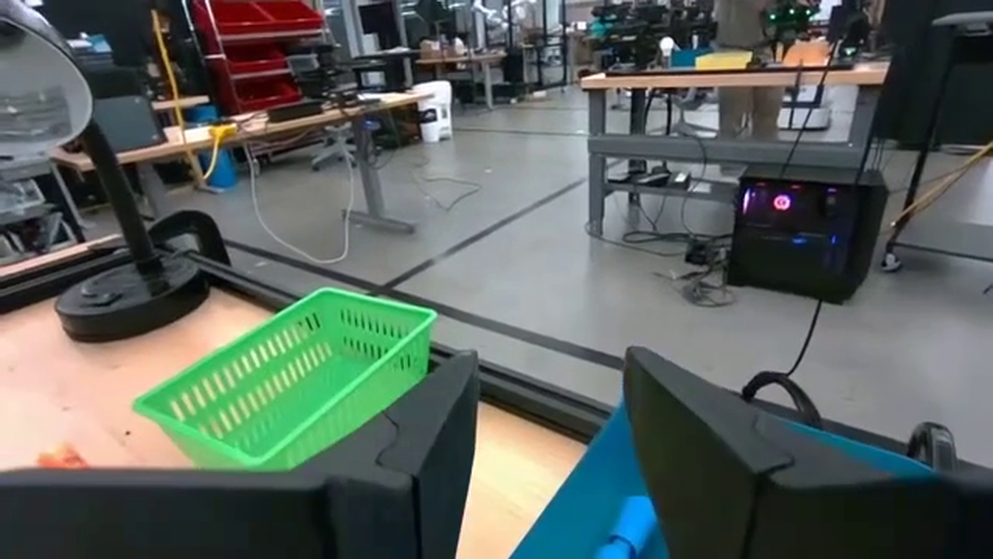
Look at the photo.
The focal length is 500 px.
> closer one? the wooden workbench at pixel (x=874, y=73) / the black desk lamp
black desk lamp
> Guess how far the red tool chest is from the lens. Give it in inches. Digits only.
168.0
